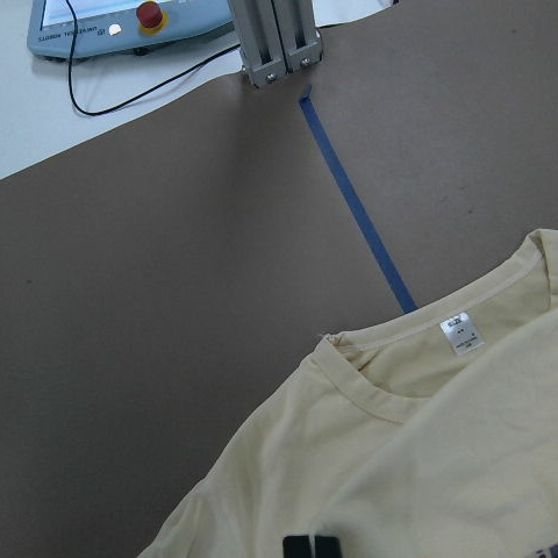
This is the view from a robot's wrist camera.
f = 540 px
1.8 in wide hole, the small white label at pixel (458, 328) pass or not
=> yes
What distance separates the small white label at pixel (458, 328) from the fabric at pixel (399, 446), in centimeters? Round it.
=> Close to 10 cm.
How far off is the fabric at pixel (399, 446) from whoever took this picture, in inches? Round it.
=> 13 in or so.
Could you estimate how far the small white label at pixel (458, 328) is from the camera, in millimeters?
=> It's roughly 375 mm from the lens.
